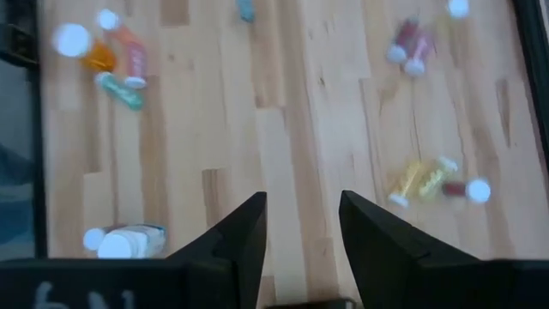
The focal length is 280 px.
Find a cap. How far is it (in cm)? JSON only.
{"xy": [71, 39], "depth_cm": 35.5}
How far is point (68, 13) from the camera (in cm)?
43.0
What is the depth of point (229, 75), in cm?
41.5
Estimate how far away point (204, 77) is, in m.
0.415
